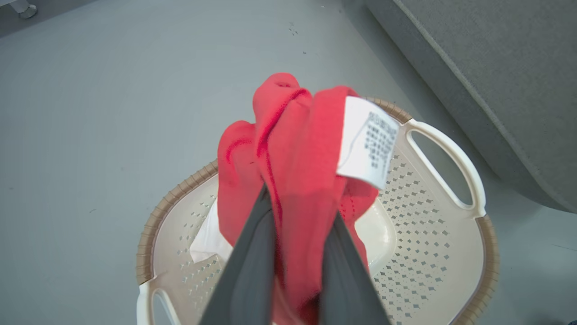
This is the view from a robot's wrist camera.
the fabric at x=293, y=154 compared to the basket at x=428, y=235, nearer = fabric
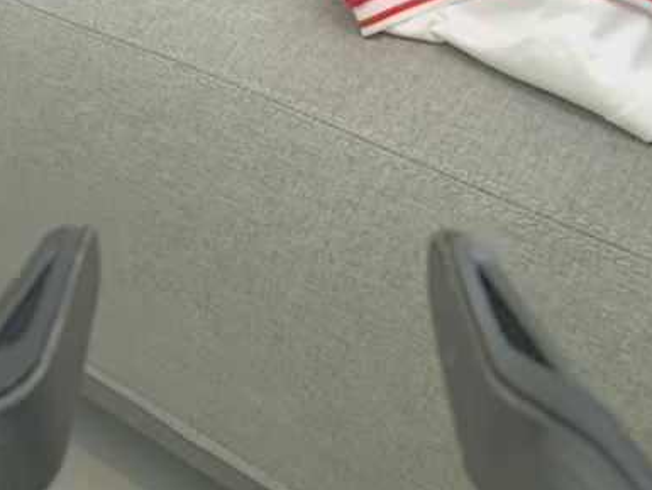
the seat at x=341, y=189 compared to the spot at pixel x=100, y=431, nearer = seat at x=341, y=189
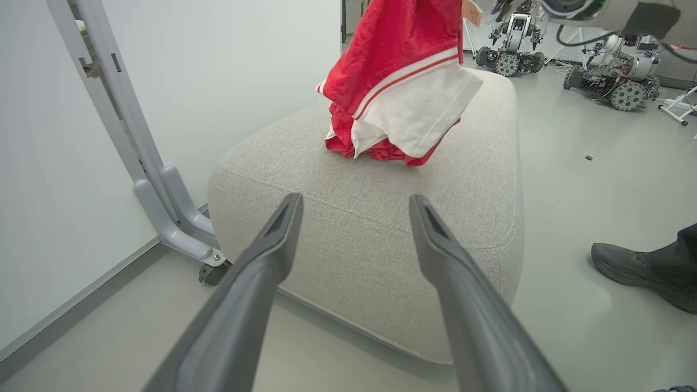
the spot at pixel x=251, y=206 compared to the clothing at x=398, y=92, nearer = clothing at x=398, y=92
